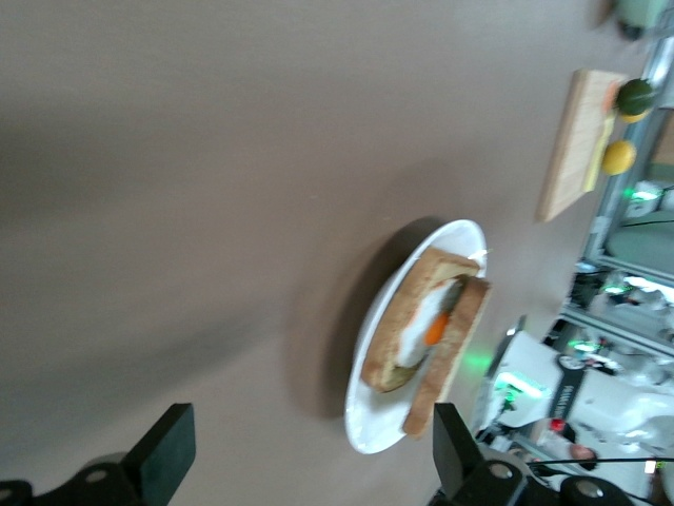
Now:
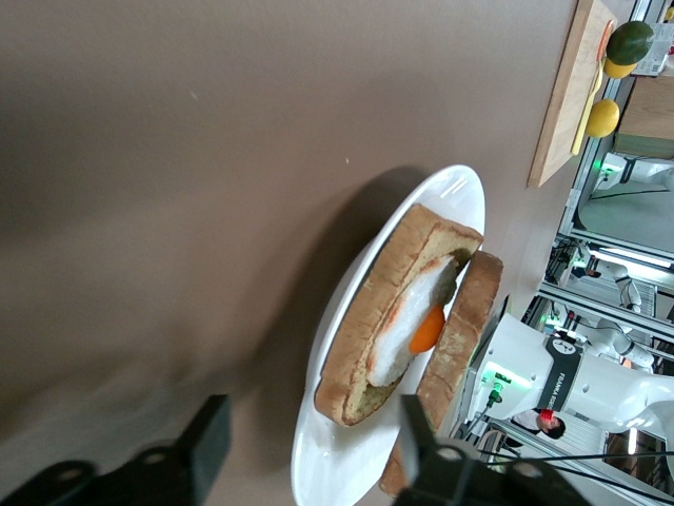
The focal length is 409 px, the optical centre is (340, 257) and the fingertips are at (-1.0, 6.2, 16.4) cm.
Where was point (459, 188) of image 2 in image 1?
[463, 233]
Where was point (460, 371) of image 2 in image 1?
[456, 354]
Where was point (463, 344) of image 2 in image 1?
[458, 337]
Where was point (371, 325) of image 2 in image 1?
[397, 322]
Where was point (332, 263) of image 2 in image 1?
[374, 281]
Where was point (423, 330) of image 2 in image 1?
[434, 328]
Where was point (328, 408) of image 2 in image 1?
[368, 377]
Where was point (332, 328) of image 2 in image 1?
[373, 323]
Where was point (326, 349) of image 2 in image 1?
[370, 333]
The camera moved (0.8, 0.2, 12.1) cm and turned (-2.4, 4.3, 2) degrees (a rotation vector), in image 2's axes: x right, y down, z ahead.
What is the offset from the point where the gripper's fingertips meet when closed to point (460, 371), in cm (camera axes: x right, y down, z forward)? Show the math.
In image 1: (456, 354)
Lens distortion: small
Without the rotation = (456, 354) rotated by (2.4, -4.3, -2) degrees = (426, 331)
Disparity in y = 331 - 371 = -40 px
Pixels from centre = 331 - 257 = 74 px
Depth = (focal length * move down - pixels from centre * move ahead) / disparity = (409 * 0.2 - 74 * 12.1) / (-40) = (81.8 - 895.4) / (-40) = -813.6 / (-40) = 20.3 cm
Right of the camera = (x - centre x) * depth / focal length = (460 - 340) * 20.3 / 409 = 6.0 cm
Down from the camera = (y - centre y) * depth / focal length = (371 - 257) * 20.3 / 409 = 5.7 cm
From the fingertips = (right, down, depth) - fingertips = (6.0, 5.7, 20.3) - (-1.0, 6.2, 16.4) = (7.0, -0.5, 3.9) cm
Would closing now pinch that exact spot? no
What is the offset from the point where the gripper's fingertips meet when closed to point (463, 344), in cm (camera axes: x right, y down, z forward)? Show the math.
In image 1: (458, 337)
Lens distortion: small
Without the rotation = (458, 337) rotated by (2.4, -4.3, -2) degrees = (427, 315)
Disparity in x = 427 - 463 = -36 px
Pixels from centre = 427 - 340 = 87 px
Depth = (focal length * move right - pixels from centre * move ahead) / disparity = (409 * 0.8 - 87 * 12.1) / (-36) = (327.2 - 1052.7) / (-36) = -725.5 / (-36) = 20.2 cm
Right of the camera = (x - centre x) * depth / focal length = (463 - 340) * 20.2 / 409 = 6.1 cm
Down from the camera = (y - centre y) * depth / focal length = (344 - 257) * 20.2 / 409 = 4.3 cm
From the fingertips = (right, down, depth) - fingertips = (6.1, 4.3, 20.2) - (-1.0, 6.2, 16.4) = (7.1, -1.9, 3.8) cm
Would closing now pinch that exact spot? no
